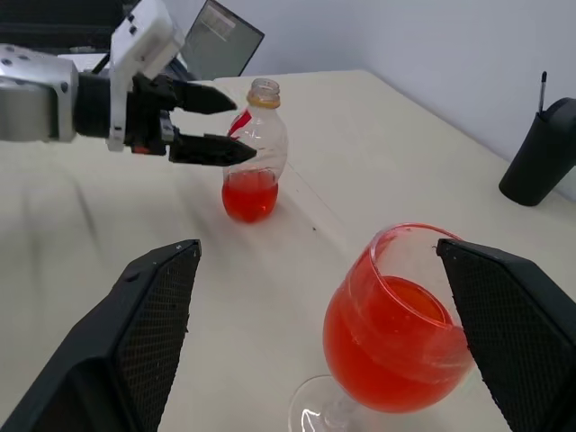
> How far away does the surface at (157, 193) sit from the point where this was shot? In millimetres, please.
411mm.
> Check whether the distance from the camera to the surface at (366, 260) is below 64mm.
No
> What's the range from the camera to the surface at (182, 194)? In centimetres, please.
Estimated at 41.5cm.
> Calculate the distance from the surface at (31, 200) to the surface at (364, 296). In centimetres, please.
It comes to 37.7cm.
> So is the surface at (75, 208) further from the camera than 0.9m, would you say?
No
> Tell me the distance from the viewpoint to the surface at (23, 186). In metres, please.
That's 0.382m.
